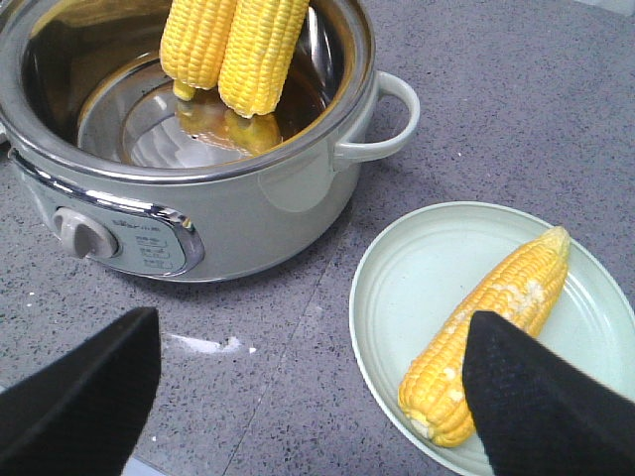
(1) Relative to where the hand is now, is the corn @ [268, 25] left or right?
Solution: left
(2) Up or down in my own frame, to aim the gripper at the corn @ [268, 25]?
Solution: up
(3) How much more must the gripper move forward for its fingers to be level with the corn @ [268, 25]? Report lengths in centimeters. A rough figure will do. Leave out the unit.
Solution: 26
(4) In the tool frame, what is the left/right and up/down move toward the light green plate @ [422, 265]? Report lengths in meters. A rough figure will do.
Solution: 0.08 to the right, then 0.10 down
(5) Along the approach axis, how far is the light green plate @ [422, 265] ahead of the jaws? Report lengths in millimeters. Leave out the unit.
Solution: 236
